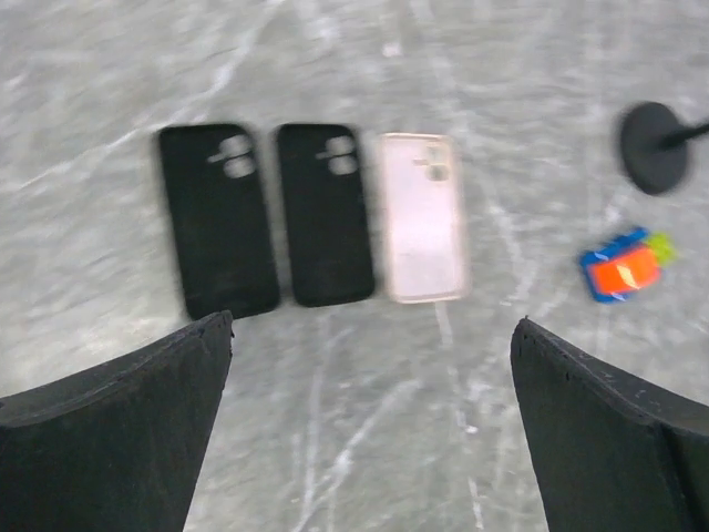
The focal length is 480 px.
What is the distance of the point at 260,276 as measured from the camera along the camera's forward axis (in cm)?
38.4

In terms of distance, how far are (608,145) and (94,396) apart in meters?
0.563

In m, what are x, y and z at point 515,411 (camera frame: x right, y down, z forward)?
(0.153, 0.138, 0.441)

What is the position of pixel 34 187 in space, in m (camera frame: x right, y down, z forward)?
(-0.222, -0.054, 0.348)

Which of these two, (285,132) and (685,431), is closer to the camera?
(685,431)

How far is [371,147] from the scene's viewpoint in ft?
1.400

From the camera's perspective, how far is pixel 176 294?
36.7cm

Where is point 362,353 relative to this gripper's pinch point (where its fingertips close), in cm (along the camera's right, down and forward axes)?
(0.3, 5.5, 25.5)

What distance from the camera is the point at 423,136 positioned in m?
0.438

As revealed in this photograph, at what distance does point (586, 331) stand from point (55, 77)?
20.19 inches

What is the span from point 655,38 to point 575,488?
0.652m

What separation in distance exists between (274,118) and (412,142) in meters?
0.125

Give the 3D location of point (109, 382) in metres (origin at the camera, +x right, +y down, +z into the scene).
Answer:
(-0.046, 0.022, 0.094)

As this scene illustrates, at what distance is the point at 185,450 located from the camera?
4.75 inches

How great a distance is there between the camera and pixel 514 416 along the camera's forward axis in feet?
1.445

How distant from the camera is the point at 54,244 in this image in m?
0.347

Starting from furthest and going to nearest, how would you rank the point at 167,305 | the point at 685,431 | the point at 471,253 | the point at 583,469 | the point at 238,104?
the point at 471,253 > the point at 238,104 > the point at 167,305 > the point at 583,469 > the point at 685,431

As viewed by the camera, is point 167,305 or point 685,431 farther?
point 167,305

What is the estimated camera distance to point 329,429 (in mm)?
389

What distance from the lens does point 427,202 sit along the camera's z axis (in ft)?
1.423

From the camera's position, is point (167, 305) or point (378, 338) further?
point (378, 338)

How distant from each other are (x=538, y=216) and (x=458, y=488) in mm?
271

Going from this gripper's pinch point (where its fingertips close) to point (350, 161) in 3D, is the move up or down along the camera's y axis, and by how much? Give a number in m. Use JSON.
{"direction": "up", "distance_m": 0.109}

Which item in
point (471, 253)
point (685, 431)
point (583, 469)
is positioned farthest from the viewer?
point (471, 253)

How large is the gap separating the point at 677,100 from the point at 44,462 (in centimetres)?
69.7

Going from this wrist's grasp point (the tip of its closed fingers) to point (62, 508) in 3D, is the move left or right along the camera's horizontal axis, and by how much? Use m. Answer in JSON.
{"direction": "left", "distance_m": 0.050}

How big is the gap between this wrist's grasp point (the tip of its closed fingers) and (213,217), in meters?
0.262
